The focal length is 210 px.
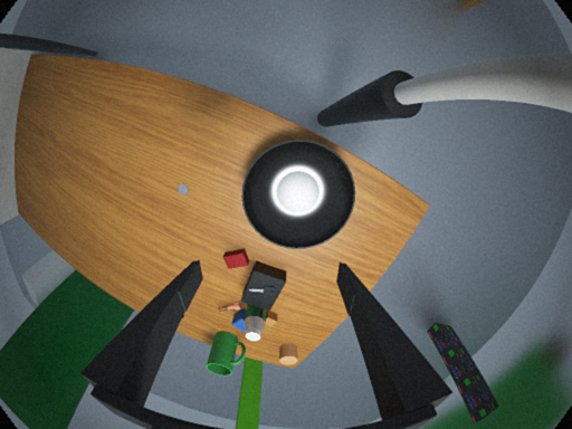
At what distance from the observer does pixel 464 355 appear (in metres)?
1.222

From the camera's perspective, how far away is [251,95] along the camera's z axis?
0.949m

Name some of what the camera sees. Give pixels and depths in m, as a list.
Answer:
- bolt [230, 306]: 0.467 m
- bottle [255, 322]: 0.404 m
- bowl [298, 194]: 0.378 m
- key [265, 291]: 0.413 m
- coin [182, 189]: 0.373 m
- block [236, 258]: 0.407 m

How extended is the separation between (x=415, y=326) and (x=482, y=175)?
1490 millimetres

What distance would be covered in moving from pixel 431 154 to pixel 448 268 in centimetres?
98.2

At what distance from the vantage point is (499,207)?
1.171 meters

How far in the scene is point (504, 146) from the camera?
98.6 centimetres

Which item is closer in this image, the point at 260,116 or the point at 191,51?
the point at 260,116

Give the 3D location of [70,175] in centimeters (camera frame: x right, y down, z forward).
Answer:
(-56.7, -10.2, 35.2)

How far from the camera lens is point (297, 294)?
467 millimetres

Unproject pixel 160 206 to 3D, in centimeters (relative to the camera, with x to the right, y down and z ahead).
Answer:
(-25.8, -1.7, 38.7)

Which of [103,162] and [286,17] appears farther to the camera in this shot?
[286,17]

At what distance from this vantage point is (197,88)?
1.010 ft

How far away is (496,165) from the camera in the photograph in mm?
1046

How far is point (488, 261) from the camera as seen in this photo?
1.377 metres

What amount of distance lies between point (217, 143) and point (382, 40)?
115.3cm

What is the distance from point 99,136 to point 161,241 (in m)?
0.286
